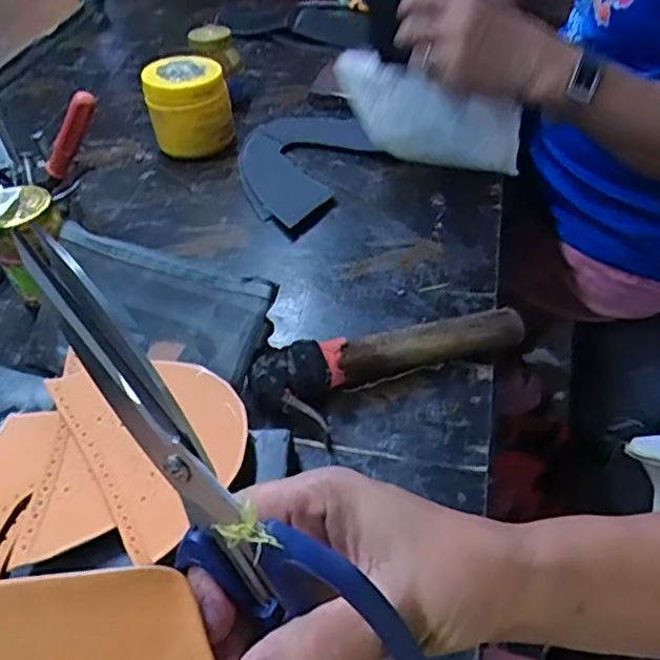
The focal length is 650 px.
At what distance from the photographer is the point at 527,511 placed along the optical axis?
3.373 feet

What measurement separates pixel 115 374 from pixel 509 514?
3.111ft

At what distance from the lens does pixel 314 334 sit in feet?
1.875

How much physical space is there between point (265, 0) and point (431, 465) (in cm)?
106.8

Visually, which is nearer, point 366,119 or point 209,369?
point 209,369

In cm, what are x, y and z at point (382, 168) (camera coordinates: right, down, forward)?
(6.0, -18.7, 75.6)

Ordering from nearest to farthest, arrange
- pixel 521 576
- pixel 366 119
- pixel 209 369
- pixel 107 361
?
1. pixel 107 361
2. pixel 521 576
3. pixel 209 369
4. pixel 366 119

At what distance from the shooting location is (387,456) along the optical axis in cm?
46.7

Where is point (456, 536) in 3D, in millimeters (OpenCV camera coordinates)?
(48, 78, 245)

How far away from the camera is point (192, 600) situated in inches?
8.63

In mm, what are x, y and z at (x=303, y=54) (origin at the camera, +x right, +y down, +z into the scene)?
(-44, -450, 1061)

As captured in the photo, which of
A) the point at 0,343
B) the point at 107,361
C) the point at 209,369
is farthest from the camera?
the point at 0,343

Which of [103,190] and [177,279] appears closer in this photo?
[177,279]

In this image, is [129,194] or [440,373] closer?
[440,373]

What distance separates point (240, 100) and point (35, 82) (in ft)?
1.214

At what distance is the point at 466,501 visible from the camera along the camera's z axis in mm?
441

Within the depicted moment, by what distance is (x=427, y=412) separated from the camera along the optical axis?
1.615ft

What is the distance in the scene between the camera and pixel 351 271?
0.628m

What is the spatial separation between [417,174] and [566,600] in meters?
0.557

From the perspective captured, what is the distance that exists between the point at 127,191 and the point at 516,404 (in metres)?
0.728

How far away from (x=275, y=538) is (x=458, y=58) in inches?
19.71

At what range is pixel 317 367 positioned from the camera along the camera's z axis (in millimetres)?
489

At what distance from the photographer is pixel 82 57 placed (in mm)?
1103
